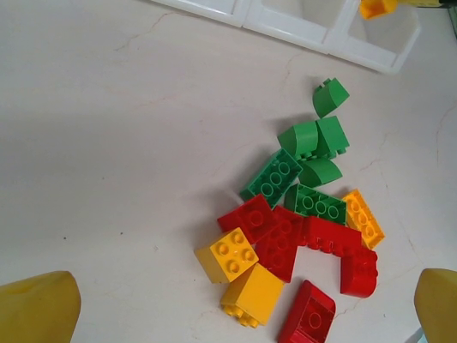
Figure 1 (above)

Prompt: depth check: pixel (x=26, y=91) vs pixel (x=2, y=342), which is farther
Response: pixel (x=26, y=91)

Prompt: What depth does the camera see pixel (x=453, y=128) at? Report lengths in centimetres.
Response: 52.2 cm

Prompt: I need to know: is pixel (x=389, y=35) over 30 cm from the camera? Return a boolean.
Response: true

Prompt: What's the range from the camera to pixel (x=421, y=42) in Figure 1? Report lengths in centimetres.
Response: 56.6 cm

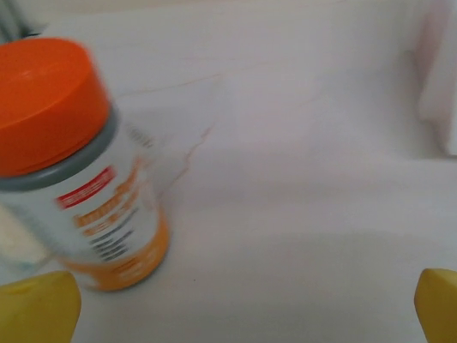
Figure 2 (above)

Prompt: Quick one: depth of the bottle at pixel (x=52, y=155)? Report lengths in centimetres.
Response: 10.5 cm

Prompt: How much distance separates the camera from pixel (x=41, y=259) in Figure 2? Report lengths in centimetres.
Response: 18.7 cm

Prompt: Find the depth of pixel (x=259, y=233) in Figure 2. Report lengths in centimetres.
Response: 18.6 cm

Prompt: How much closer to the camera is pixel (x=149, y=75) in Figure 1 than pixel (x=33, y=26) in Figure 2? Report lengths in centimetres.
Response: 9.7 cm

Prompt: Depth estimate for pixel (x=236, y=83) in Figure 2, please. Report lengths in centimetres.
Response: 28.1 cm

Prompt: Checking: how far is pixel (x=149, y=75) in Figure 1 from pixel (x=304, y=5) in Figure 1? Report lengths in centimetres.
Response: 25.4 cm

